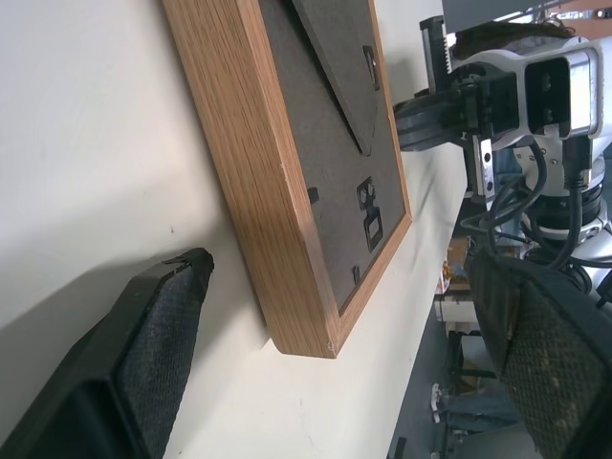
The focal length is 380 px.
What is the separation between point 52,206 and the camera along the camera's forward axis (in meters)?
0.075

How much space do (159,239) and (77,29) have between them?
50mm

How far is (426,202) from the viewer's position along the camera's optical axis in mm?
353

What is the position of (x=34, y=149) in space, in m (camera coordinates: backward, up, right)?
(-0.072, 0.016, -0.053)

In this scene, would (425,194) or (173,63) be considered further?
(425,194)

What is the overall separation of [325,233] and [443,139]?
161 millimetres

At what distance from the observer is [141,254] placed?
0.301ft

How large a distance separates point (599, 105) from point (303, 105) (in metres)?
0.184

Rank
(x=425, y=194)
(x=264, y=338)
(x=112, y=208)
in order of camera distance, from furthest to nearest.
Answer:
(x=425, y=194) > (x=264, y=338) > (x=112, y=208)

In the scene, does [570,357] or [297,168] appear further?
[297,168]

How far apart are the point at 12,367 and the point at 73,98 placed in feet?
0.180

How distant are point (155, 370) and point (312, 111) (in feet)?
0.276

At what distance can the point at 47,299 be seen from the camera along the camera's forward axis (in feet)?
0.243

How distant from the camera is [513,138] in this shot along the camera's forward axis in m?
0.227

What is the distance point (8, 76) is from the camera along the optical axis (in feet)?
0.223

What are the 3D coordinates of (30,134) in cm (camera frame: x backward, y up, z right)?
(-7.1, 1.9, -5.3)

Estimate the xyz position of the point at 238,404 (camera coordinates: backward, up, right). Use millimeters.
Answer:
(-118, -55, -21)

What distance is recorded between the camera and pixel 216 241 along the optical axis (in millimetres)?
114

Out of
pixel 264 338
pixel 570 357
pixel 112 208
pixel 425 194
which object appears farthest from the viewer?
pixel 425 194

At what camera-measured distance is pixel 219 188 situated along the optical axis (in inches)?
4.55

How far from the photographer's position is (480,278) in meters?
0.089

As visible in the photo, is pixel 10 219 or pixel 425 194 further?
pixel 425 194

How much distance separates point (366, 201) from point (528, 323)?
90 millimetres
